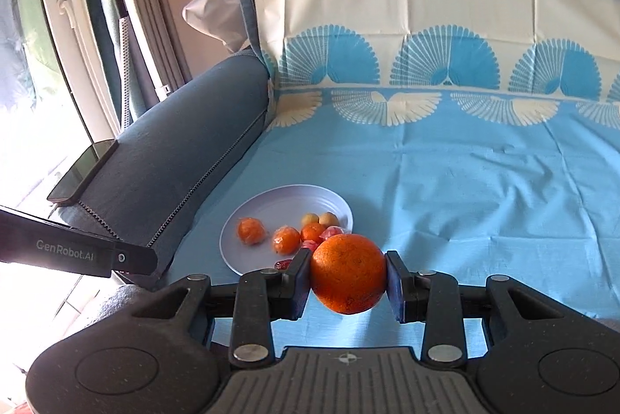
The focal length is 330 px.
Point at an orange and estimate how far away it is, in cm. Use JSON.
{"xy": [348, 267], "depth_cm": 11.8}
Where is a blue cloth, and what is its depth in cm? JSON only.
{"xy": [585, 210], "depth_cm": 41.3}
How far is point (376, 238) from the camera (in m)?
0.452
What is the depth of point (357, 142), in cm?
66.6
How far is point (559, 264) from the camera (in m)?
0.353
